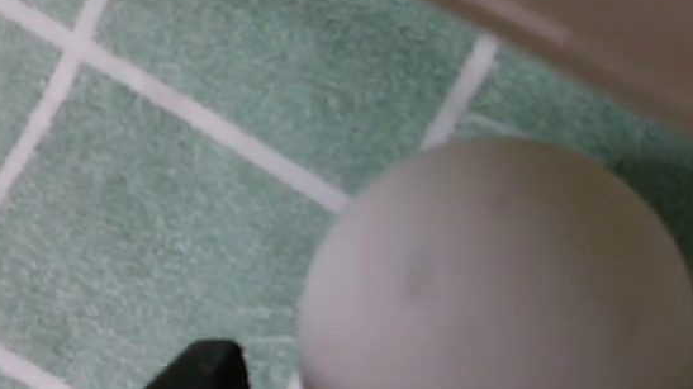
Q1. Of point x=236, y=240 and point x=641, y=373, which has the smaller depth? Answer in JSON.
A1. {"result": "point x=641, y=373"}

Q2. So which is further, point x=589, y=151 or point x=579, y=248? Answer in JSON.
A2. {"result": "point x=589, y=151"}

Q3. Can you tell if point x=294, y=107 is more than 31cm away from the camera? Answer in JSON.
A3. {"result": false}

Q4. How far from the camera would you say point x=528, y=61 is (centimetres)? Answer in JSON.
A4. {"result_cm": 14.1}

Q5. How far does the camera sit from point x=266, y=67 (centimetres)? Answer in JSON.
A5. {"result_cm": 15.1}

